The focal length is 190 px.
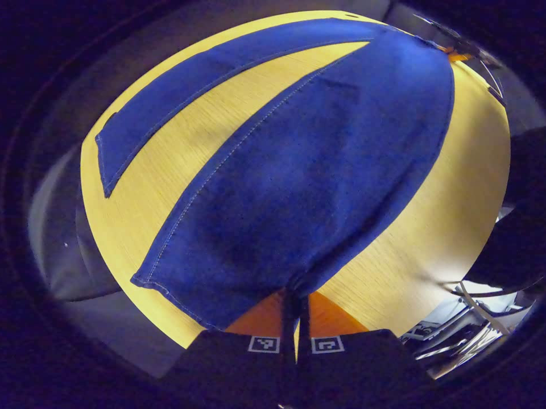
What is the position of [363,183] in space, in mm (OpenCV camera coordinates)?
(83, -23, 153)

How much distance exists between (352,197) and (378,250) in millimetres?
67

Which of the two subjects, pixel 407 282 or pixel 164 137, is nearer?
pixel 407 282

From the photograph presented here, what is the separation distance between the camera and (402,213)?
149 mm

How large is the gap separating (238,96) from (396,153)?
19.5 cm

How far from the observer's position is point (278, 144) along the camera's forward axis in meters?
0.164

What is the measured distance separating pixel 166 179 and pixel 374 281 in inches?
10.50

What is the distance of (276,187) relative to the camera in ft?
0.527

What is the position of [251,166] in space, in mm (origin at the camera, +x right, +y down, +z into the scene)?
(-21, -41, 166)

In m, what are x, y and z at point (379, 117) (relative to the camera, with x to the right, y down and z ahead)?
(0.110, -0.108, 0.150)

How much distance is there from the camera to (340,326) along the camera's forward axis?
6.9cm

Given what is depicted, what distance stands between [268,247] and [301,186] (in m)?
0.068

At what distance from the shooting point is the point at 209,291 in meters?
0.158

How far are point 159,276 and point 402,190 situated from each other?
28.8 centimetres

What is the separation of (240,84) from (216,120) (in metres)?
0.069

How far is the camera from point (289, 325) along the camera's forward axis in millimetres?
79

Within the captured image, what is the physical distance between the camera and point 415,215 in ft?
0.485

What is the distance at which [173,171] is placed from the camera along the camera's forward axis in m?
0.189

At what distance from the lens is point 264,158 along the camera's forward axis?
0.541 feet

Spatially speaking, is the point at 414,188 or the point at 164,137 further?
the point at 164,137
